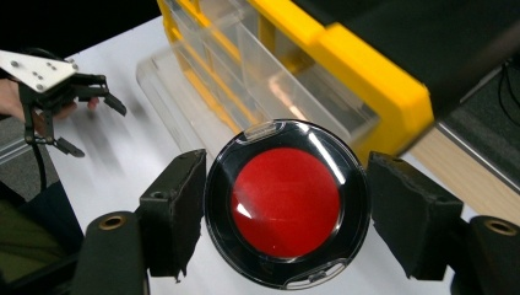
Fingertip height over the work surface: 31.5cm
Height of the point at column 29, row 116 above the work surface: 11.4cm
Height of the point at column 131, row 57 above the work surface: 0.0cm
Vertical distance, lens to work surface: 41.8cm
